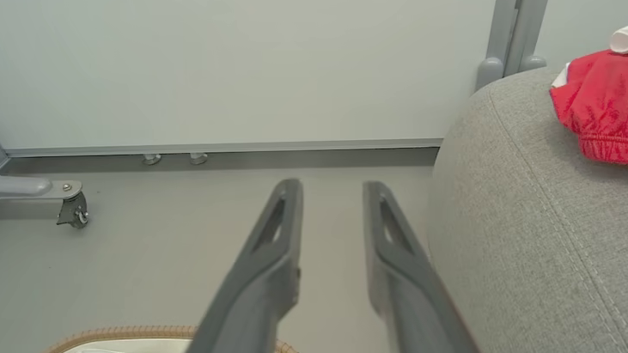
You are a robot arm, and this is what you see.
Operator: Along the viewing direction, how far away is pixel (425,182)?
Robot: Pixel (425,182) sits about 80.9cm away.
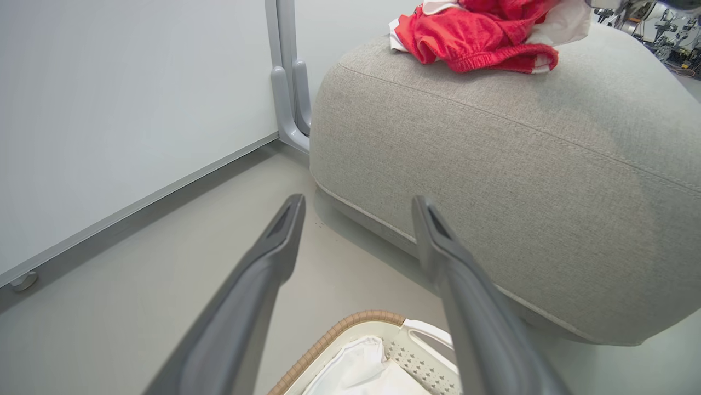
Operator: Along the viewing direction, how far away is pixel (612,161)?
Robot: Pixel (612,161) sits about 25.2cm away.
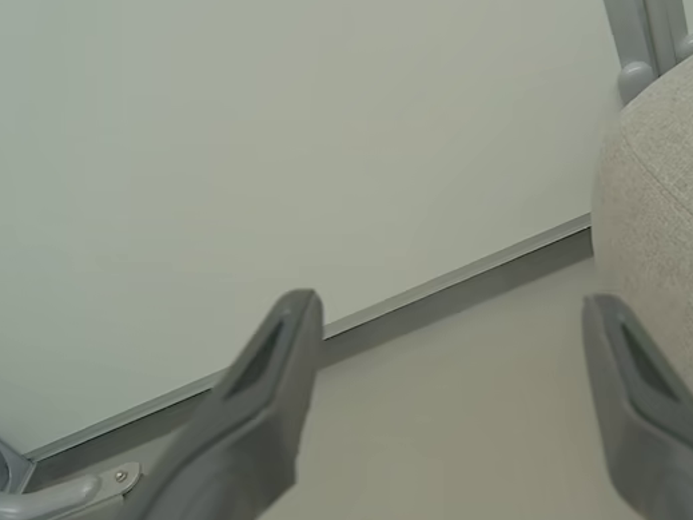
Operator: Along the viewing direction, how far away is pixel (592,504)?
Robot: Pixel (592,504) sits about 57.8cm away.
